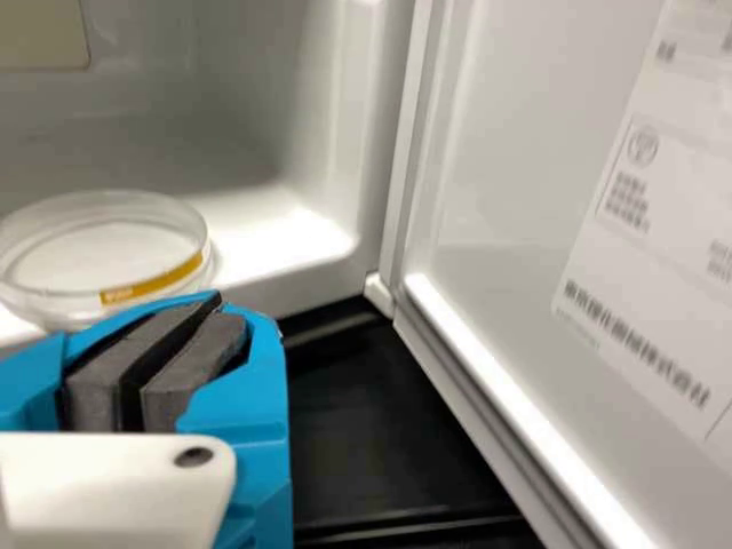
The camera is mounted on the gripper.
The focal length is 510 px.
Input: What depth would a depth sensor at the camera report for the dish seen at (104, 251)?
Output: Around 0.284 m
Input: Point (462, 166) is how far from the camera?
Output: Around 0.227 m
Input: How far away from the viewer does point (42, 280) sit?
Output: Around 0.259 m
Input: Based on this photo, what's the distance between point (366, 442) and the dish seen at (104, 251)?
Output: Around 0.183 m
